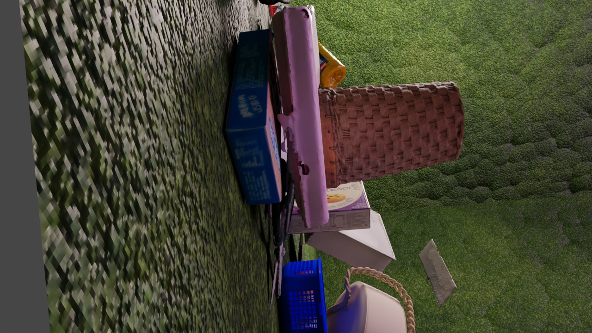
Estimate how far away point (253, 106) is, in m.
0.372
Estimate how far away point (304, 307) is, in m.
0.664
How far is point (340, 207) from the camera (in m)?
0.728
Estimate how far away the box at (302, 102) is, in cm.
42.7
